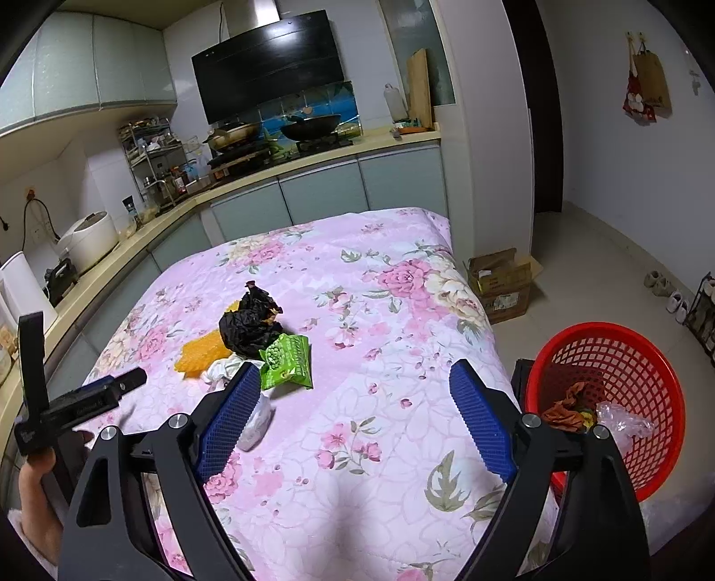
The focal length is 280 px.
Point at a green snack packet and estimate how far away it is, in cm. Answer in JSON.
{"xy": [288, 361], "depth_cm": 24.4}
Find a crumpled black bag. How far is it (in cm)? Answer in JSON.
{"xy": [250, 324], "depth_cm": 26.7}
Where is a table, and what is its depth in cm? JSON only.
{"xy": [366, 447], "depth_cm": 18.2}
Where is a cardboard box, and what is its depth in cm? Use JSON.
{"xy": [505, 281], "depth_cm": 99.9}
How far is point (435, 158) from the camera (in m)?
1.101
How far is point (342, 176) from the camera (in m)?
1.133
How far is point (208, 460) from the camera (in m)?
0.062
